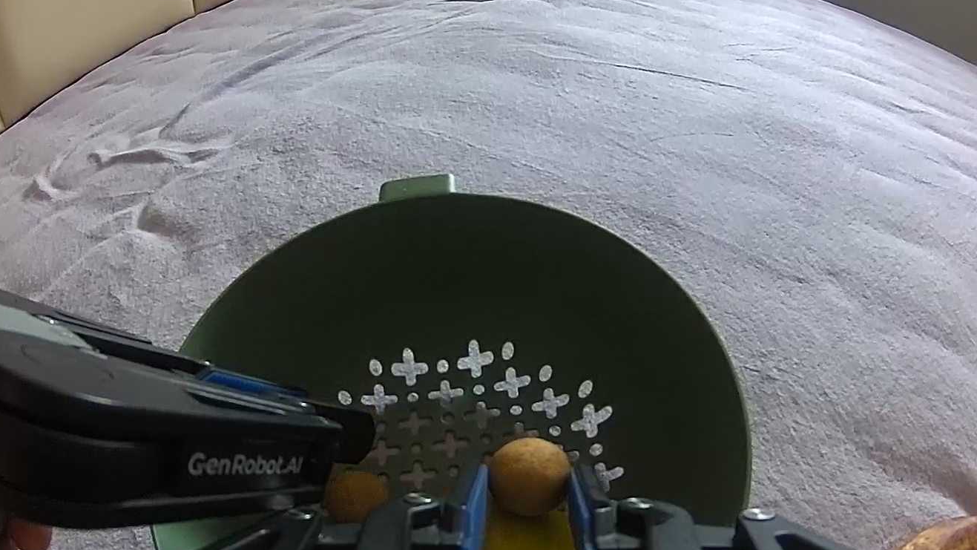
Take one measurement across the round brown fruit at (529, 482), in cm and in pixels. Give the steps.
Real size ≈ 2.2 cm
Endpoints: (529, 437), (529, 516)
Size in the image = 516 - 437 = 79 px
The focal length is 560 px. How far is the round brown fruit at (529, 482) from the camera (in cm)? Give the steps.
Depth = focal length * real size / size in the image = 560 * 2.2 / 79 = 15.6 cm
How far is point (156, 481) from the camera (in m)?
0.070
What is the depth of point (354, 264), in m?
0.232
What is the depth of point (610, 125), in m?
0.468
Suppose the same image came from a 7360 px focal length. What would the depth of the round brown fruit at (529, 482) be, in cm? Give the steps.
Depth = focal length * real size / size in the image = 7360 * 2.2 / 79 = 205.0 cm
